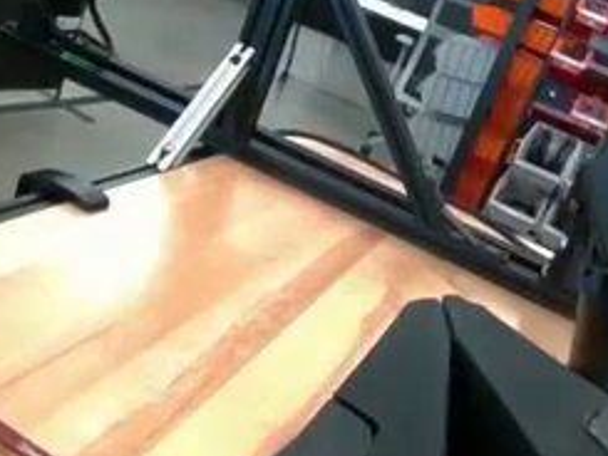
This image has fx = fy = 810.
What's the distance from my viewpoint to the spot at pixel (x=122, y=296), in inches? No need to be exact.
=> 19 inches
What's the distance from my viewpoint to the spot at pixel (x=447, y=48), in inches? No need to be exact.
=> 106 inches
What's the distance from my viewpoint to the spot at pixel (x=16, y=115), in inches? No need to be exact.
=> 115 inches
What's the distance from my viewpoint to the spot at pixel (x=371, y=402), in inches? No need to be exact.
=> 3 inches
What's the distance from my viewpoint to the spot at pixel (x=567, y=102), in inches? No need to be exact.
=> 93 inches
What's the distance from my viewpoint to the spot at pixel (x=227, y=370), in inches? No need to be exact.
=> 17 inches
